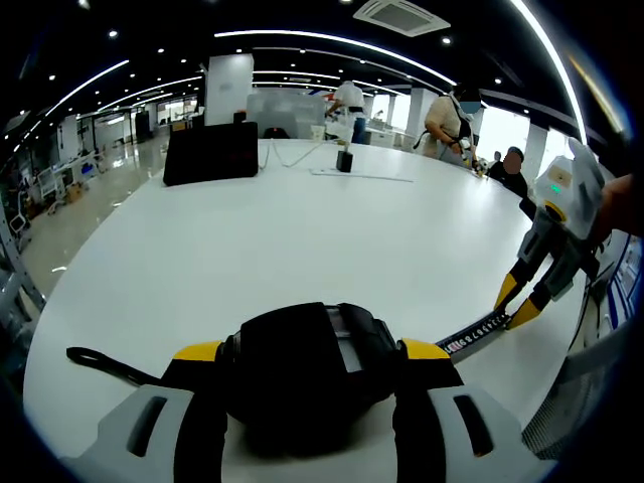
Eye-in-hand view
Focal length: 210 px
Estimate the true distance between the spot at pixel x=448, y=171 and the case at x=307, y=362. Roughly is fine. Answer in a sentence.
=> Going straight from the spot at pixel x=448, y=171 to the case at x=307, y=362 covers 119 centimeters.
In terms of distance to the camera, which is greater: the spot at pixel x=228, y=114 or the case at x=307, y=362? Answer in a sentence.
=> Depth comparison of the spot at pixel x=228, y=114 and the case at x=307, y=362: the farther is the spot at pixel x=228, y=114.
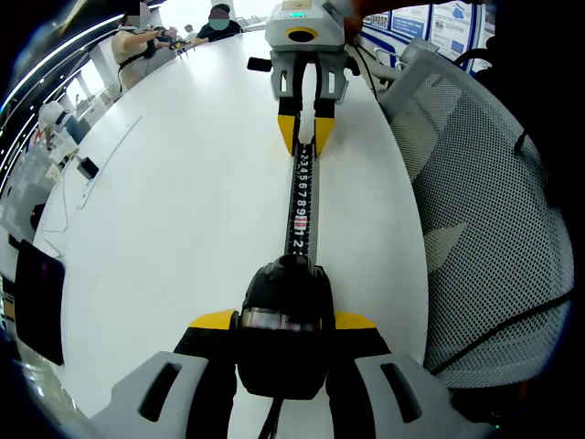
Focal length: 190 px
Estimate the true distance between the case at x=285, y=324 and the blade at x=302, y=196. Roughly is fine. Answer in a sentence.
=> Going straight from the case at x=285, y=324 to the blade at x=302, y=196 covers 14 centimeters.
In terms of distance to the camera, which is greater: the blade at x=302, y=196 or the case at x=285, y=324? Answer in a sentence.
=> Depth comparison of the blade at x=302, y=196 and the case at x=285, y=324: the farther is the blade.
